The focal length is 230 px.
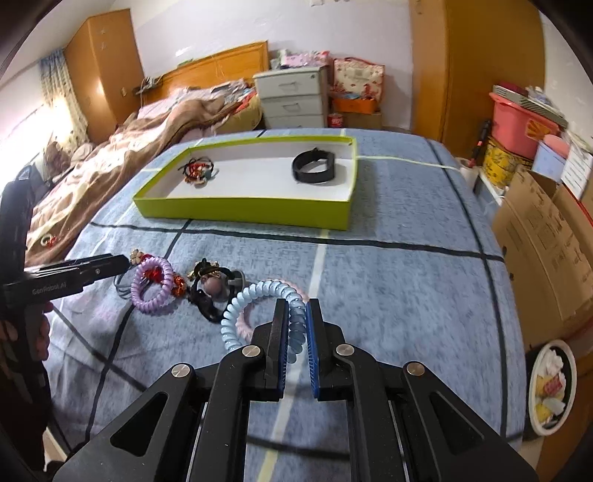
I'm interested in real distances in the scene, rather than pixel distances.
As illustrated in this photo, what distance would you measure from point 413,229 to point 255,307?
0.509 ft

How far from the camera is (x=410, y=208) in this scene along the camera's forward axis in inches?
8.37

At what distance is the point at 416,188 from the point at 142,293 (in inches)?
12.29

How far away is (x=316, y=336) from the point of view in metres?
0.085

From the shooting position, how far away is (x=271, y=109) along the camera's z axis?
47.82 inches

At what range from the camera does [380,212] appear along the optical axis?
0.700 ft

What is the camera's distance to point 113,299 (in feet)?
0.584

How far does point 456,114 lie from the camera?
25.93 inches

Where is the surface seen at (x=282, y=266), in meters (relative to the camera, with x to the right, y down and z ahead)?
(-0.010, 0.013, 0.185)

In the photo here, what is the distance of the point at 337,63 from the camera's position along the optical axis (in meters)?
1.135

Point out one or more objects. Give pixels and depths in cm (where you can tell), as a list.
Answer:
- purple coil (152, 286): 18.4 cm
- pink bin (519, 126)
- bowl (551, 386)
- black band (312, 167)
- lime-green tray (241, 211): 21.4 cm
- light blue coil (255, 311): 15.9 cm

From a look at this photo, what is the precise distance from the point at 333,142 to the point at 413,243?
7.09 inches

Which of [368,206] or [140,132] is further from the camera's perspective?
[140,132]

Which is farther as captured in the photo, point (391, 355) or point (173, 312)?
point (173, 312)

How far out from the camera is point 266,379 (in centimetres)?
6.6

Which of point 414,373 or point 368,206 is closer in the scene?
point 414,373

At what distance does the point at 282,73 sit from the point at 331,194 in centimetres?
121.8

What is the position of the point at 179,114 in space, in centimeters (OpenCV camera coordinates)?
(-50.3, -59.0, 77.3)
